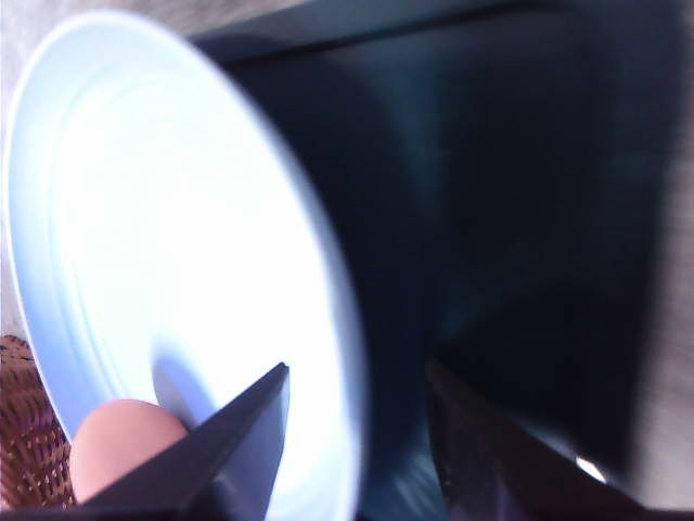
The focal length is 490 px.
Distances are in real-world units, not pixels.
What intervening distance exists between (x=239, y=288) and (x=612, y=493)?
0.120m

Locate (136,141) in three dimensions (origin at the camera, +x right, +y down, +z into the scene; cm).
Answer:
(-7.7, -4.1, 17.2)

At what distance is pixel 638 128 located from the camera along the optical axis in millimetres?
86

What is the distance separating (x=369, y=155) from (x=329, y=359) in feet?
0.197

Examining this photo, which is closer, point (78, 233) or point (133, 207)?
point (133, 207)

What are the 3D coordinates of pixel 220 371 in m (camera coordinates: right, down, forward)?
(-0.049, 0.041, 0.179)

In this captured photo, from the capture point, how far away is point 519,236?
10.3 centimetres

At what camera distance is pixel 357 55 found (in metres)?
0.116

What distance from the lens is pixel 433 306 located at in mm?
122

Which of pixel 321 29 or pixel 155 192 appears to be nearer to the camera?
pixel 321 29

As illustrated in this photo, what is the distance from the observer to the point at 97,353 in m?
0.234

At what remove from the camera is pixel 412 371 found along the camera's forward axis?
13.1 centimetres

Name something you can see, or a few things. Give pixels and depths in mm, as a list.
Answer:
- egg [125, 445]: 180 mm
- light blue plate [164, 217]: 177 mm
- flat black tray [521, 217]: 102 mm

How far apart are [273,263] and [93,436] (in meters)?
0.101

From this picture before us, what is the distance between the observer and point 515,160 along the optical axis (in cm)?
10.0

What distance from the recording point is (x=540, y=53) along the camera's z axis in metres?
0.091

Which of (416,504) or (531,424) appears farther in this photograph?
(416,504)

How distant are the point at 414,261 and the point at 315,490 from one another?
8.6 centimetres
